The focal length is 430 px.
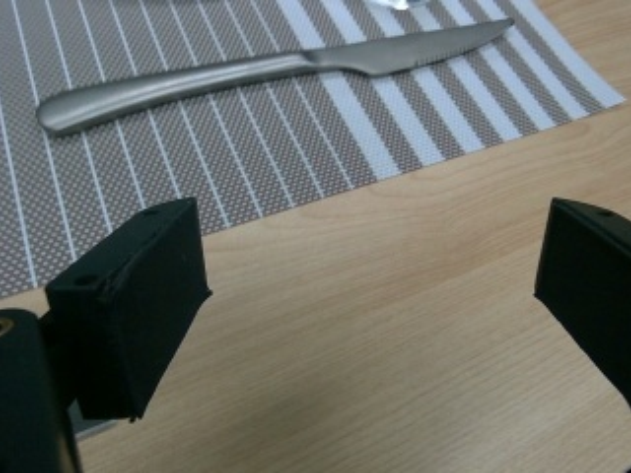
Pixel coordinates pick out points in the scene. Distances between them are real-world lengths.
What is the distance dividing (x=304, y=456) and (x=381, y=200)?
0.10m

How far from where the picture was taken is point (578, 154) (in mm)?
199

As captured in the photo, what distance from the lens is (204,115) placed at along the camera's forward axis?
0.603 feet

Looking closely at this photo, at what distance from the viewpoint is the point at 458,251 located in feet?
0.55

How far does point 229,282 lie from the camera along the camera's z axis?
15.4 centimetres

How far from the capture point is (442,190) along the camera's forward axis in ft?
0.59

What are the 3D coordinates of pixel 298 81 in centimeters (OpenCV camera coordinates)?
(-0.7, -7.1, 19.7)

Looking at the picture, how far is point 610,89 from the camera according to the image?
0.727ft

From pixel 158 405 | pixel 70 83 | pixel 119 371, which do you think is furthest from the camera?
pixel 70 83

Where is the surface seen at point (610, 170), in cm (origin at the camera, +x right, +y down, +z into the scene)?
(14.3, -3.2, 19.6)

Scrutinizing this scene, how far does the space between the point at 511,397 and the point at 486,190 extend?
0.283 ft

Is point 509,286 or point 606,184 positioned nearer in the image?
point 509,286

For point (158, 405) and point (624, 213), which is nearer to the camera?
point (158, 405)

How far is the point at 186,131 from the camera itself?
0.18 m

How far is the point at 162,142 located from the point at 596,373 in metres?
0.19

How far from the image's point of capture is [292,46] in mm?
207

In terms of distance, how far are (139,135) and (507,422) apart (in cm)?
17.5
